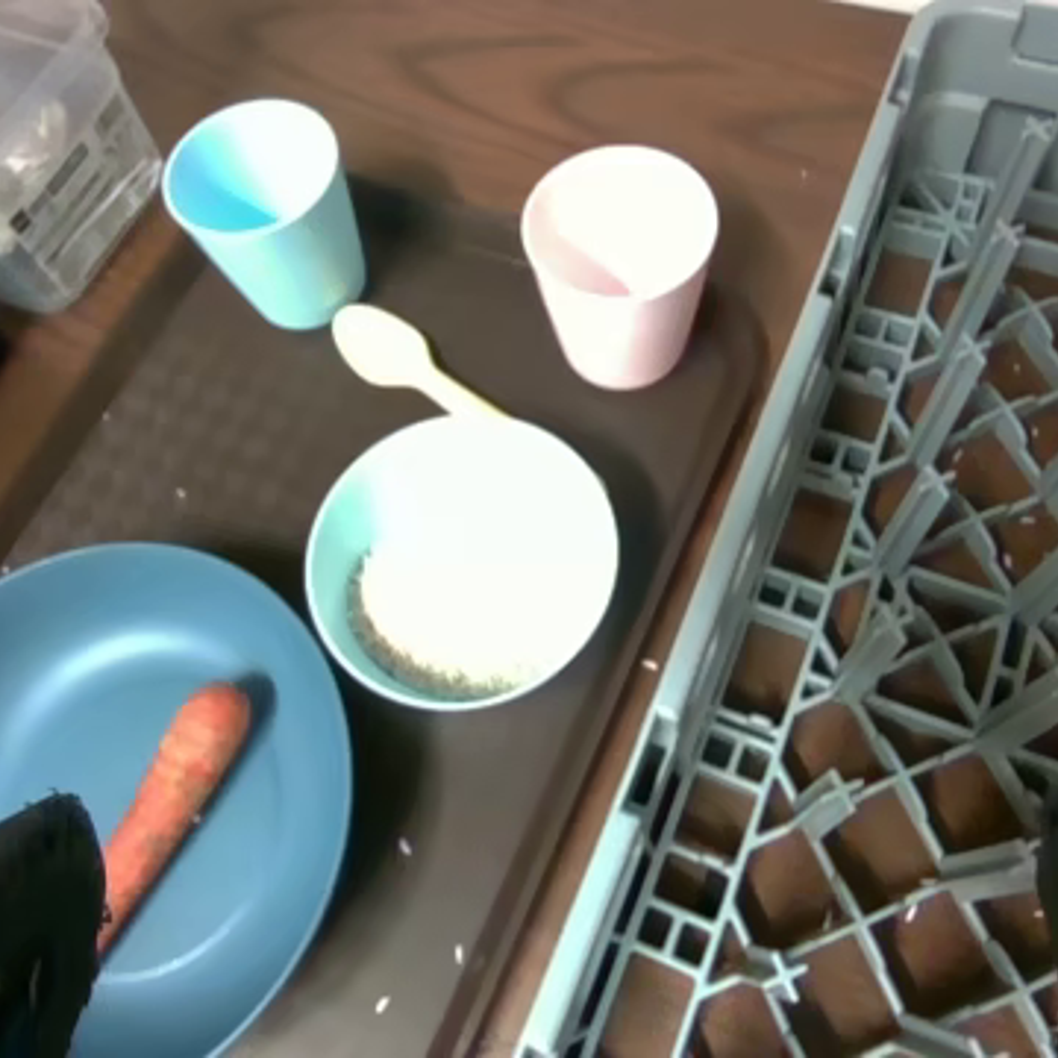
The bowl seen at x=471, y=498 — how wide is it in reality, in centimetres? 12.0cm
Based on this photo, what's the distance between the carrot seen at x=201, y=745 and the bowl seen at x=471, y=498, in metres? 0.144m
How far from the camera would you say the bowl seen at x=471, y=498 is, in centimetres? 40.5cm
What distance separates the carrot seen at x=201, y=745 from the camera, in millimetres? 364mm
